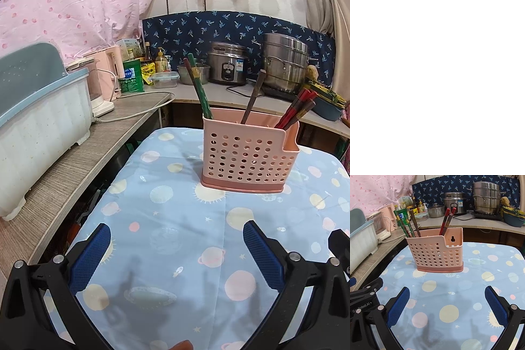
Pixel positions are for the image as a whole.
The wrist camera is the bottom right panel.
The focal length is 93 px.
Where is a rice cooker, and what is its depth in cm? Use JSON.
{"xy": [455, 202], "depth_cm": 78.2}
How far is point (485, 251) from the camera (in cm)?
41.8
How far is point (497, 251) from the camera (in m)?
0.406
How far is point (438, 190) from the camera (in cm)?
94.6
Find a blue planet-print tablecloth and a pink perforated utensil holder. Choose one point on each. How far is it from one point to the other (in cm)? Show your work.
Blue planet-print tablecloth: at (469, 284), depth ≈ 28.9 cm
Pink perforated utensil holder: at (436, 254), depth ≈ 29.7 cm
Offset across the image ≈ 14.4 cm
Depth offset = 29.7 - 28.9 = 0.8 cm
Distance = sqrt(offset across the image^2 + depth offset^2) = sqrt(14.4^2 + 0.8^2) = 14.4 cm
